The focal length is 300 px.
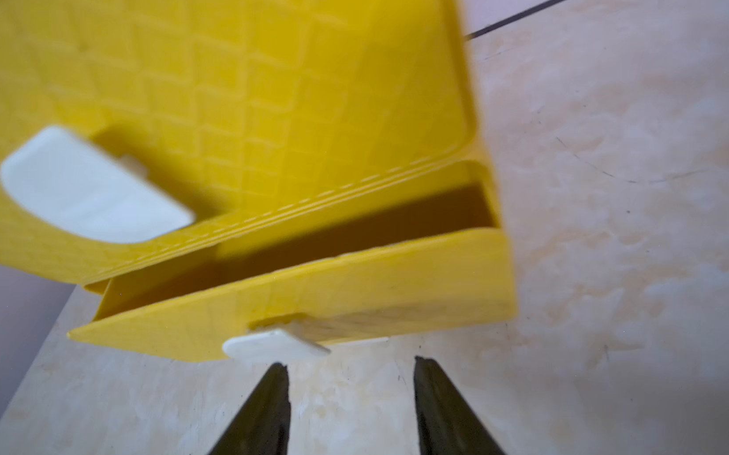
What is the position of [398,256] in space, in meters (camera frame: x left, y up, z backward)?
(-0.008, -0.006, -0.077)

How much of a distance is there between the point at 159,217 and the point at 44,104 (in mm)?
31

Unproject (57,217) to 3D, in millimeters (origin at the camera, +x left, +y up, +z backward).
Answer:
(81, 2, -74)

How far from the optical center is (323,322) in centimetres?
12.0

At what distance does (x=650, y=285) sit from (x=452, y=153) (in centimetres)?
17.8

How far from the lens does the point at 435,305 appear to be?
0.110 meters

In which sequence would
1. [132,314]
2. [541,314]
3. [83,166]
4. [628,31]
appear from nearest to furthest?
[83,166] → [132,314] → [541,314] → [628,31]

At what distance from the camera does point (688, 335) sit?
158mm

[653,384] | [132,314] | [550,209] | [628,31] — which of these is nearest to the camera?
[132,314]

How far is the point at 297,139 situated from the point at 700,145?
0.260 meters

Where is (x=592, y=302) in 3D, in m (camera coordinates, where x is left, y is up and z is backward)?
(-0.131, -0.039, -0.180)

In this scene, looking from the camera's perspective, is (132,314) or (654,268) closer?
(132,314)

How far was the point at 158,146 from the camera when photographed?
0.065 metres

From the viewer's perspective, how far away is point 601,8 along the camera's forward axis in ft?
0.896

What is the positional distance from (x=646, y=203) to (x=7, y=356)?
0.793m

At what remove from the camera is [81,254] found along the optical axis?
11.0 centimetres

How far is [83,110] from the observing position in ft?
0.190

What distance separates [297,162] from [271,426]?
62mm

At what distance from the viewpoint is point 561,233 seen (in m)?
0.203

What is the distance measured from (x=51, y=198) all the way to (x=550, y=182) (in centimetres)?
26.3

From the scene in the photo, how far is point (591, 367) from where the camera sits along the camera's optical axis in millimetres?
168

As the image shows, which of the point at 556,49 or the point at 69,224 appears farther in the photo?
the point at 556,49

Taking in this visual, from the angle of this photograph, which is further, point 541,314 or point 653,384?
point 541,314
